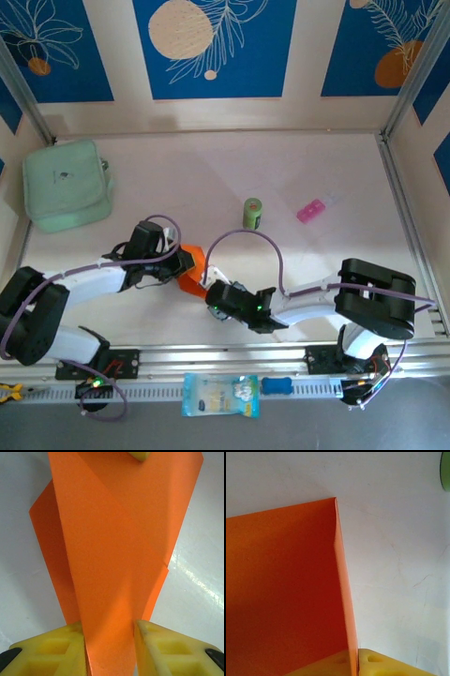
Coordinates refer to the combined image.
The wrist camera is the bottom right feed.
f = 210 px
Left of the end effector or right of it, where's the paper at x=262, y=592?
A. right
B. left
B. left
